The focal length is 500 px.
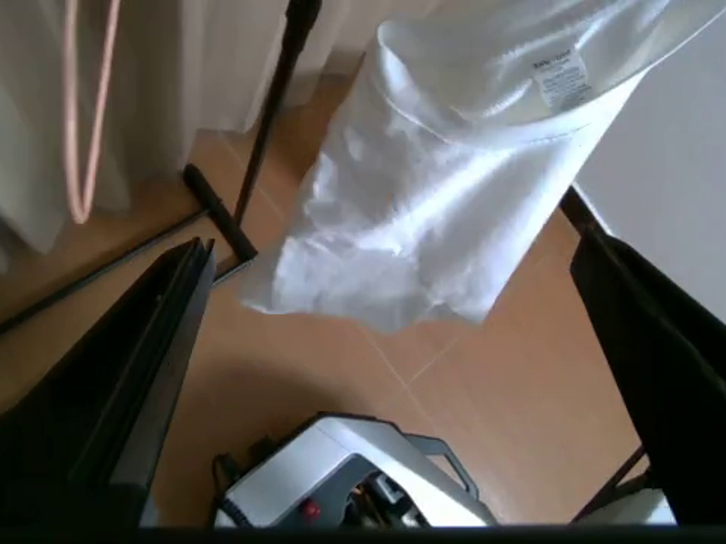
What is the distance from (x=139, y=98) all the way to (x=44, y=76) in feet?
0.850

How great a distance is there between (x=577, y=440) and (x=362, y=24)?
130.1 cm

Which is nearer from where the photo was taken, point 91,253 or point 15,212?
point 15,212

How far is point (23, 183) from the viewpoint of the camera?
2.787 ft

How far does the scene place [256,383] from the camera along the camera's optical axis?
47.02 inches

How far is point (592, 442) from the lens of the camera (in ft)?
4.786

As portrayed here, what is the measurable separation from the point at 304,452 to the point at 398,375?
0.418m

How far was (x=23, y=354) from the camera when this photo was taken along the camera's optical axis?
3.411ft

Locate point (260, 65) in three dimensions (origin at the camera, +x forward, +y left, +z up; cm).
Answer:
(104.2, 21.6, 43.7)

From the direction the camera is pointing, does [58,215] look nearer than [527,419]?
Yes

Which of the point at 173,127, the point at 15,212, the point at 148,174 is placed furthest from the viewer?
the point at 148,174

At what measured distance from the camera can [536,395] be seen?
1.439 metres

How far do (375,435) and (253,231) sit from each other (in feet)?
1.980

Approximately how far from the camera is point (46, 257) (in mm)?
1100

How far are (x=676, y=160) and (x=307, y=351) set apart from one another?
108.9 cm

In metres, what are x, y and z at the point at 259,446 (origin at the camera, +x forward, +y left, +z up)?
(1.152, 0.242, -0.408)

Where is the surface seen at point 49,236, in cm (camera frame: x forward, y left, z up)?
(105.1, 67.6, 7.7)

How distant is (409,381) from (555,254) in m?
0.671

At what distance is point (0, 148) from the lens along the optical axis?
74.1cm

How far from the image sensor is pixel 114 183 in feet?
3.468

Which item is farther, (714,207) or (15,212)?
(714,207)

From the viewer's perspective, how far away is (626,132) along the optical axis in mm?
1368

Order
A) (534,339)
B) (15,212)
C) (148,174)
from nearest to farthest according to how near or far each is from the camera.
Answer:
1. (15,212)
2. (148,174)
3. (534,339)
